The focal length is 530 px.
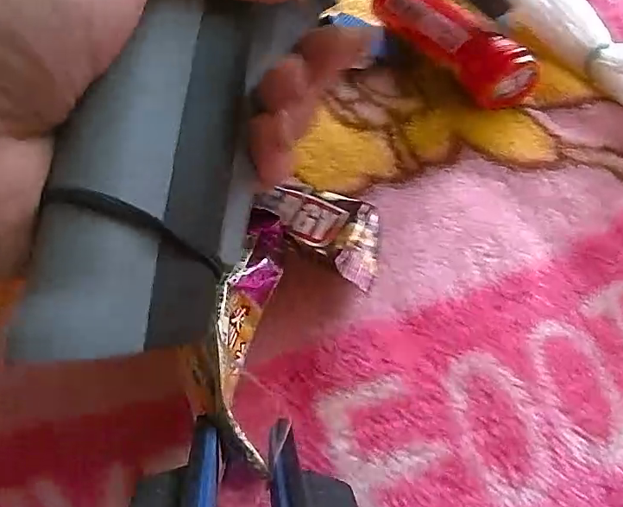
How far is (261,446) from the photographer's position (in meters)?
0.135

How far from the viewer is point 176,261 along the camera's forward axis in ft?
0.304

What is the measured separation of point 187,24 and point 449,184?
120 mm

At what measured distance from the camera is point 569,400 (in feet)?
0.445

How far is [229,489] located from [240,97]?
99 mm

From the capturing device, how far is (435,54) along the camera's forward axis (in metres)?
0.224

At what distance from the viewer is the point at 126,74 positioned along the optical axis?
0.089 meters

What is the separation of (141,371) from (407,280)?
0.286 feet

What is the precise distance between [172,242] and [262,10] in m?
0.061

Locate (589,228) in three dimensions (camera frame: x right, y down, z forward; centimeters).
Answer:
(10.0, -1.1, 17.2)

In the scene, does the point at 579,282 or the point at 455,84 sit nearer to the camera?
the point at 579,282

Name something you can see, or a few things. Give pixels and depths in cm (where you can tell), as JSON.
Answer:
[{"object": "purple-gold wrapper", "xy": [239, 341]}, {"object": "red tube", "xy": [455, 41], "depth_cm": 21.6}]

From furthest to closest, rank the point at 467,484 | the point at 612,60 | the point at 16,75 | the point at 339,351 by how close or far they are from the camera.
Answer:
the point at 612,60 → the point at 339,351 → the point at 467,484 → the point at 16,75

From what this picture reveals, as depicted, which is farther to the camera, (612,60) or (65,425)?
(612,60)

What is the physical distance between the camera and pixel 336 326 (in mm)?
155

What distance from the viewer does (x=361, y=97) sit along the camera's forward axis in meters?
0.227

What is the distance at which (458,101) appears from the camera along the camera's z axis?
0.730 ft

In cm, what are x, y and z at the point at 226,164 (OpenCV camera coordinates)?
(-1.7, -1.8, 10.4)
